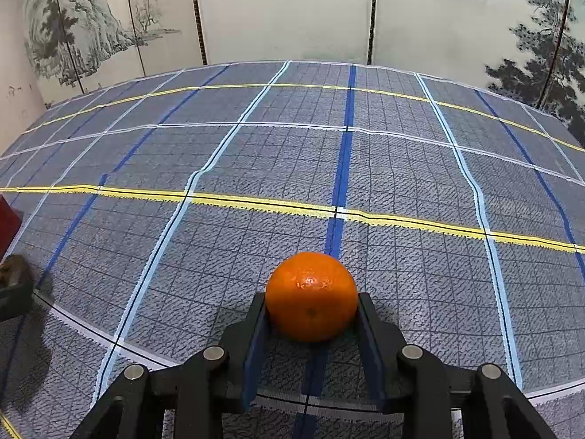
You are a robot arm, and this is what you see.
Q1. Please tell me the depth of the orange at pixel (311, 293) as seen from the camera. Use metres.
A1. 0.098 metres

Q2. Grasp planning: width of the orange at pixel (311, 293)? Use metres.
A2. 0.036 metres

